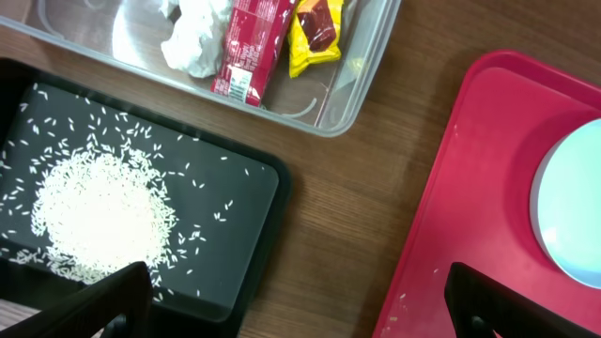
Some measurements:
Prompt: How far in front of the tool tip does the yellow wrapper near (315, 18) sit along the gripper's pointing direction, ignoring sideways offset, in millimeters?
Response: 218 millimeters

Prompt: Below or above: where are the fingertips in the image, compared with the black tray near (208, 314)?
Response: Above

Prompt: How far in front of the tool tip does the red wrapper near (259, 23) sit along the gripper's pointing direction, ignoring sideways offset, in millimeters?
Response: 207 millimeters

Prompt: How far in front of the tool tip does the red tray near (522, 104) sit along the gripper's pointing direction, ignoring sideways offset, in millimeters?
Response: 256 millimeters

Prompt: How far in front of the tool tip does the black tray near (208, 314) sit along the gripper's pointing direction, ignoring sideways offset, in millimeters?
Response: 133 millimeters

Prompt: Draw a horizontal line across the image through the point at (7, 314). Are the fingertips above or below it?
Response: Above

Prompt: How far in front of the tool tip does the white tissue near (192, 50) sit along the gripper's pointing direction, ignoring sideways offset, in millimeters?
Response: 186 millimeters

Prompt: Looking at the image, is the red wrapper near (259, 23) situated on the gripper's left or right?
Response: Left

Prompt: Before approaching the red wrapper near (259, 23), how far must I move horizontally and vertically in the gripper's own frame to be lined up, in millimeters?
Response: Left by 34 millimeters; up by 71 millimeters

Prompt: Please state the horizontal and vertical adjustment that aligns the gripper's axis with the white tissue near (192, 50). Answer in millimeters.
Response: Left by 85 millimeters; up by 52 millimeters

